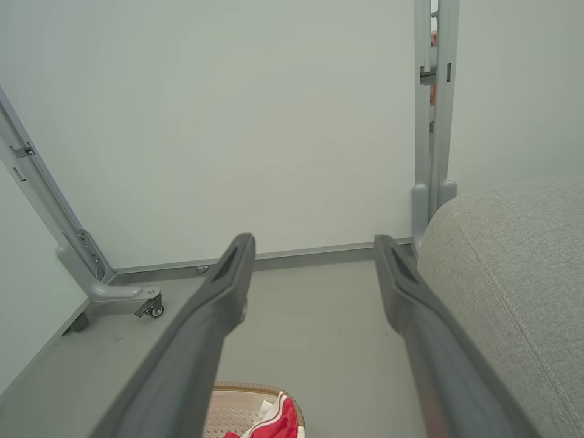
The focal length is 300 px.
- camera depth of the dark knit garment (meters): not in this picture
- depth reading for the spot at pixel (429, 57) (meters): 0.578
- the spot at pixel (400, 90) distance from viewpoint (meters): 0.612
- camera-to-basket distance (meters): 0.458
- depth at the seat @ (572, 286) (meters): 0.248
